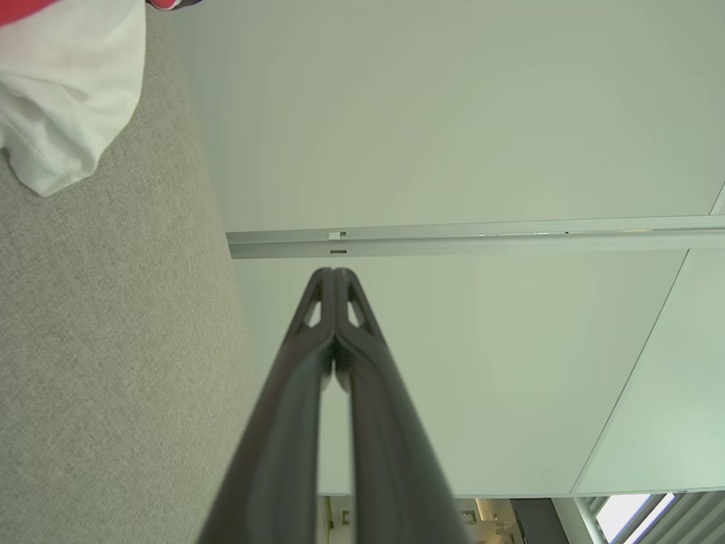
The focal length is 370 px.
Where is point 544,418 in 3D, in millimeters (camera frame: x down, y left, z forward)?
(412, -508, 1099)

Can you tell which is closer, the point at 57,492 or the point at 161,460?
the point at 57,492

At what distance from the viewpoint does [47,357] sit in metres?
0.155

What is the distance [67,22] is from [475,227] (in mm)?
721

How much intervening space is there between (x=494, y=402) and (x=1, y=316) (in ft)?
3.659

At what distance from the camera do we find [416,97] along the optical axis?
0.617m

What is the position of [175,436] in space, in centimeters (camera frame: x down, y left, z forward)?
(12.9, 14.5, 27.4)

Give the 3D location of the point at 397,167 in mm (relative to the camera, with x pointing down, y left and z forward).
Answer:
(-194, -65, 684)

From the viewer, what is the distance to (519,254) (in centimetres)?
80.3

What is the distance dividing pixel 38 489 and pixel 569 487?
1520 millimetres

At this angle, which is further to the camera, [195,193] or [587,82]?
[587,82]

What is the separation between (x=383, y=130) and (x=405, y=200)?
142 millimetres

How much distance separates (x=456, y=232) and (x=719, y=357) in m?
0.782

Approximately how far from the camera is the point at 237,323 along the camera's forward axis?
1.463 feet

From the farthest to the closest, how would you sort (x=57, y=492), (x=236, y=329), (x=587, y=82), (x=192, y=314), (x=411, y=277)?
(x=411, y=277) > (x=587, y=82) > (x=236, y=329) > (x=192, y=314) > (x=57, y=492)

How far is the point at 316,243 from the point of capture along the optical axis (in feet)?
2.519

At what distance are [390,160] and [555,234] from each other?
0.371 metres

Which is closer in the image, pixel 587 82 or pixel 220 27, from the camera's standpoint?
pixel 220 27

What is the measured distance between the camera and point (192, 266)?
310 mm

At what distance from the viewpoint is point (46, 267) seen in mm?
154

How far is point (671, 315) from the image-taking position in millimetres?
905

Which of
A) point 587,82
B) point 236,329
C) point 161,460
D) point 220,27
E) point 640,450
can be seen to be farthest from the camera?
point 640,450

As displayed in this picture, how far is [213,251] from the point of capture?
1.179 ft
